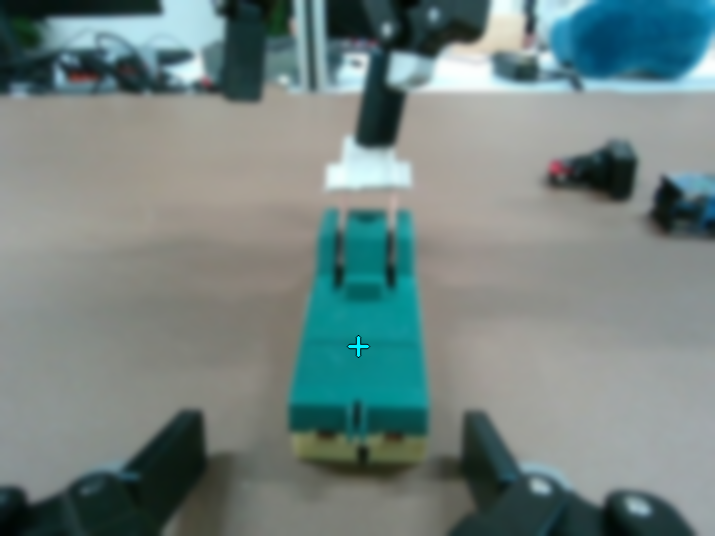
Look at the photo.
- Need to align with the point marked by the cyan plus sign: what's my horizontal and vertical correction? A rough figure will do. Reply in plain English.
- 1 centimetre to the right and 4 centimetres up in the tool frame.
